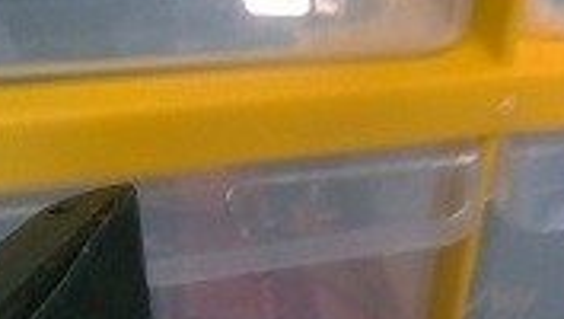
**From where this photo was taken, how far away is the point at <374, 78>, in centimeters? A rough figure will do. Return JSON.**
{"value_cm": 10}

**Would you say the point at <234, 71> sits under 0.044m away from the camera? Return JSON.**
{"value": false}

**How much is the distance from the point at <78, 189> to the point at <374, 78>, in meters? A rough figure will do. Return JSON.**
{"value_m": 0.04}

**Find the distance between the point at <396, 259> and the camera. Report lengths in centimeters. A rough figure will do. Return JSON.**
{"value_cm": 13}

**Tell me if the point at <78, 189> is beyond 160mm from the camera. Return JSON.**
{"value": false}

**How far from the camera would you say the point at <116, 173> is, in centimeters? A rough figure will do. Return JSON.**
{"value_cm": 10}

